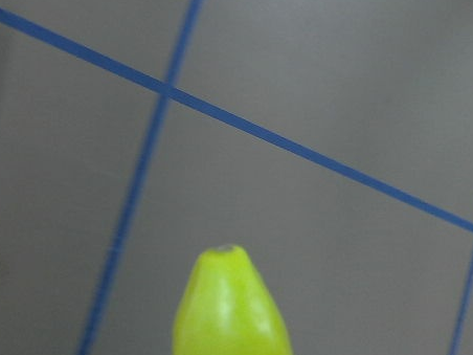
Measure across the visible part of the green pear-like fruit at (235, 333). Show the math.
True size ~ 3.4 cm
Edge pixels: (174, 333), (287, 333)
Size in the image = 287 - 174 = 113 px
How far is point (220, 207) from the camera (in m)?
0.43
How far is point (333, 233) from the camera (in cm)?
47.6
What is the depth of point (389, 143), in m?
0.50
